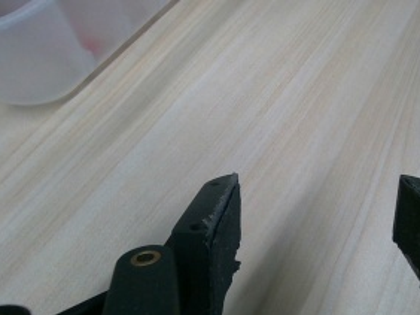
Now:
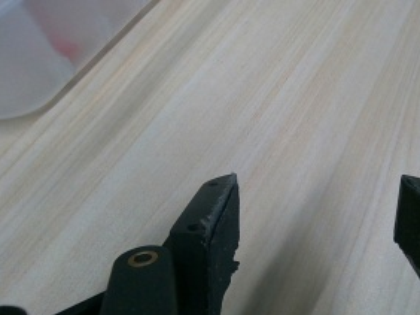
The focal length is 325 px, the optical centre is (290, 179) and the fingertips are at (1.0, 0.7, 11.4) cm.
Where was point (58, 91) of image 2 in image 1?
[80, 83]
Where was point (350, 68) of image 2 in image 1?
[351, 71]
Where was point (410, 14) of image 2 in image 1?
[409, 23]
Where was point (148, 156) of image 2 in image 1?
[160, 144]
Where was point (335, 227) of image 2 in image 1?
[333, 218]
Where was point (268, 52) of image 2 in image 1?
[275, 54]
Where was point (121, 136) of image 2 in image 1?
[135, 126]
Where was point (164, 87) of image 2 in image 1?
[177, 82]
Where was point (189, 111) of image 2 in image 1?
[200, 105]
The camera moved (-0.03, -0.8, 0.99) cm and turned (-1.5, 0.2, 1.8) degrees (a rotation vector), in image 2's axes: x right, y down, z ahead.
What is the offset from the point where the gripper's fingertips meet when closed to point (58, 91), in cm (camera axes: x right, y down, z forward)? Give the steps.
In image 1: (80, 83)
Lens distortion: small
With the camera's turn undone = (80, 83) rotated by (1.5, -0.2, -1.8) degrees = (74, 80)
Parallax in x = 74 - 58 = 16 px
Pixels from centre = 74 - 290 = -216 px
Depth = (focal length * move right - pixels from centre * move ahead) / parallax = (325 * (-0.03) - (-216) * 0.99) / 16 = (-9.75 - (-213.84)) / 16 = 204.09 / 16 = 12.8 cm
Right of the camera ≈ -9.3 cm
Down from the camera ≈ -3.5 cm
Offset = (right, down, depth) - fingertips = (-9.3, -3.5, 12.8) - (1.0, 0.7, 11.4) = (-10.3, -4.2, 1.4) cm
Is that point where the fingertips would close? no
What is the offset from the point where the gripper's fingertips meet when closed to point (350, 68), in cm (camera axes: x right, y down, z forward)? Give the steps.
In image 1: (351, 71)
Lens distortion: small
With the camera's turn undone = (351, 71) rotated by (1.5, -0.2, -1.8) degrees = (347, 60)
Parallax in y = 60 - 68 = -8 px, too small to triangulate
Depth ≈ 17.8 cm
Right of the camera = (x - centre x) * depth / focal length = (350 - 290) * 17.8 / 325 = 3.3 cm
Down from the camera = (y - centre y) * depth / focal length = (68 - 179) * 17.8 / 325 = -6.1 cm
Offset = (right, down, depth) - fingertips = (3.3, -6.1, 17.8) - (1.0, 0.7, 11.4) = (2.3, -6.8, 6.4) cm
Is that point where the fingertips would close? no
